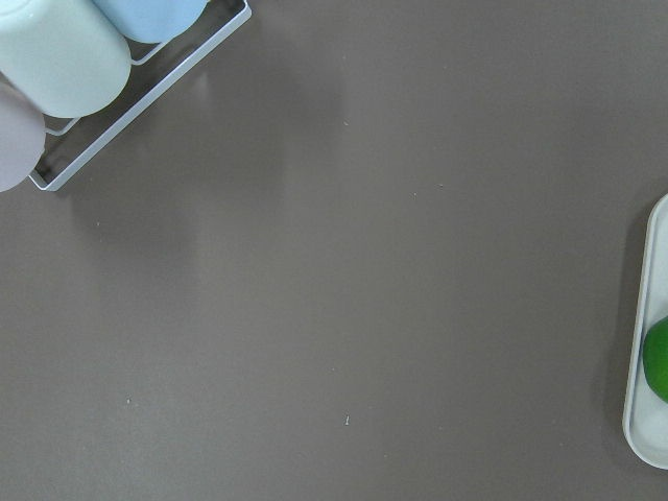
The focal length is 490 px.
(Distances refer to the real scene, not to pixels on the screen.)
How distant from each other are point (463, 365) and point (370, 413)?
8.7 cm

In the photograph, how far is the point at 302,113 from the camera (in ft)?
1.294

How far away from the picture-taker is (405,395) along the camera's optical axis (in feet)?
1.311

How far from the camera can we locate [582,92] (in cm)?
37.7

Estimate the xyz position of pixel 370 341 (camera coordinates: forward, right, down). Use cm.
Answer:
(39.9, 2.9, 7.3)

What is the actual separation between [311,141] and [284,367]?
18.9cm

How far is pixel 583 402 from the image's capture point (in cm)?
38.9

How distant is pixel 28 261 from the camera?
41.9 centimetres

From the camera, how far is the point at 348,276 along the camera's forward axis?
398 mm

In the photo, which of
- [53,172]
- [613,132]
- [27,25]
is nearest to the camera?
[27,25]

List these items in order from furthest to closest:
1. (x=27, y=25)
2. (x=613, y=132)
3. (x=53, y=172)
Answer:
1. (x=53, y=172)
2. (x=613, y=132)
3. (x=27, y=25)

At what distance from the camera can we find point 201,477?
1.365ft

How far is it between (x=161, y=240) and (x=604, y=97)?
14.72 inches

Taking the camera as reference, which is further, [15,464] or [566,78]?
[15,464]

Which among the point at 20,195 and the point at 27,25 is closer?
the point at 27,25

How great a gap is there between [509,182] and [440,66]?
107 millimetres

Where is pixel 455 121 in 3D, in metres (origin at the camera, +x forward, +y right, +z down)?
(0.386, 0.096, -0.105)

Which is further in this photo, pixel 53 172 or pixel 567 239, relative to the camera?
pixel 53 172

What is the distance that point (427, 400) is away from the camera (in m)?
0.398

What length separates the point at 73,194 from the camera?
41.3 centimetres

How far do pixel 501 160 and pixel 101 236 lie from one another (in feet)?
1.104

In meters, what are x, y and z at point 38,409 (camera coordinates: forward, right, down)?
(0.424, -0.260, 0.137)

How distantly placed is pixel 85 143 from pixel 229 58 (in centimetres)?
14.2
